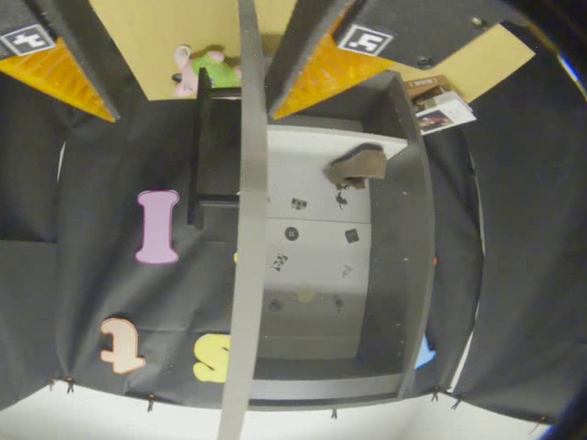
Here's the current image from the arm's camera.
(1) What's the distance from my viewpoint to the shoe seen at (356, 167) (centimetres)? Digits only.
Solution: 67.1
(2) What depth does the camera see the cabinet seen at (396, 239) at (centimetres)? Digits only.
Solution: 71.2
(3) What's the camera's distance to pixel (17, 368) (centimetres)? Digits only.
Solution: 54.1
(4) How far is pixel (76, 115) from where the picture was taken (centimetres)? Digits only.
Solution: 90.9
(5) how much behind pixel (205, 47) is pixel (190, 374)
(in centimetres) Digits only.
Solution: 30.8
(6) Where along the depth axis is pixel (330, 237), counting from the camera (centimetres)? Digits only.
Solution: 82.1
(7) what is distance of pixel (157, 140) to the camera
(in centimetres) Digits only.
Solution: 104.9
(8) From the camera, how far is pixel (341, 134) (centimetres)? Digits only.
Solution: 59.4
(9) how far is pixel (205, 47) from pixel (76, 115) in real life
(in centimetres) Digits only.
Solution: 71.2
